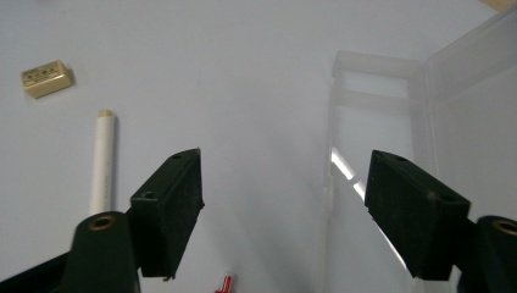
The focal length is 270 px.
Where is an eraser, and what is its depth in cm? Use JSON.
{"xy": [44, 79], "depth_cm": 22.2}
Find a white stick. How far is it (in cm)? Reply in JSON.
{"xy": [104, 162], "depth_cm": 19.3}
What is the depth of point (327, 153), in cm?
20.5
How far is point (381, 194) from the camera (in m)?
0.092
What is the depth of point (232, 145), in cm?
20.8
